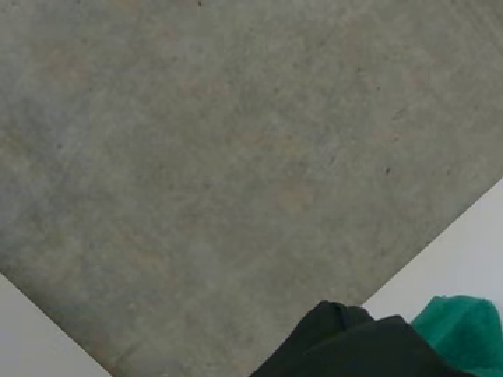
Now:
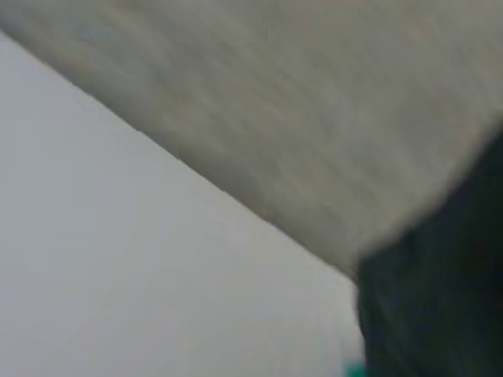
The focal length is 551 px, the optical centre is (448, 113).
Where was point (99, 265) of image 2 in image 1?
out of view
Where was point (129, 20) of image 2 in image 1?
[3, 156]
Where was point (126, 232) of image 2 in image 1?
out of view
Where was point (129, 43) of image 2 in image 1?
out of view
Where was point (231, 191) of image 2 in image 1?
[71, 332]
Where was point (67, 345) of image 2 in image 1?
out of view
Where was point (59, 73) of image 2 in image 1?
out of view
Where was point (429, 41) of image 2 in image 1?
[294, 200]
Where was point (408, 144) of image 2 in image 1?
[262, 297]
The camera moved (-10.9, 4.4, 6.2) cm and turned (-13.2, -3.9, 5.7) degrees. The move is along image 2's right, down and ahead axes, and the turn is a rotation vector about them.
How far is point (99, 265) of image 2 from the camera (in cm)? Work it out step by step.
Match in image 1: out of view, so can't triangulate
Depth by eye ~ 35.6 cm
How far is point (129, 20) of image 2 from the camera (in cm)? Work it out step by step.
Match in image 1: (3, 156)
Lens distortion: too large to triangulate
Depth by eye ~ 51.5 cm
